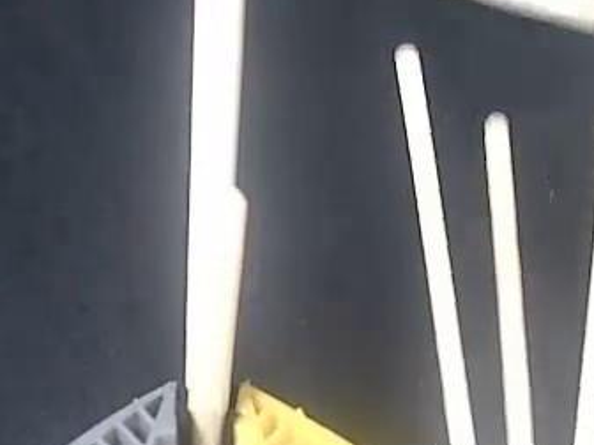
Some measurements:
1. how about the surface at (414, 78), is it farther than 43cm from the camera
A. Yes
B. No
B
